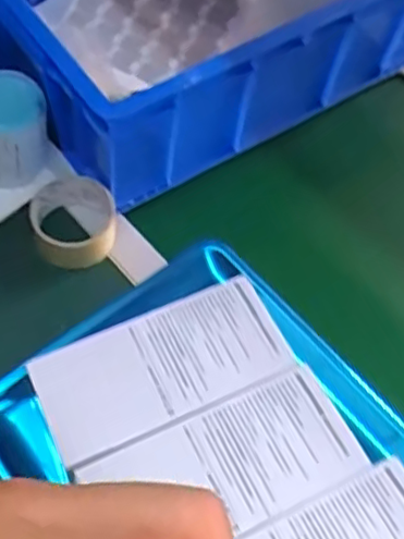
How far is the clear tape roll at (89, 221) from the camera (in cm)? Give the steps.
Endpoints: (72, 175), (72, 269)
True size: about 9.3 cm
Apparent size = 269 - 175 = 94 px
Focal length: about 670 px
Distance from the camera = focal length * true size / apparent size = 670 * 9.3 / 94 = 66.3 cm
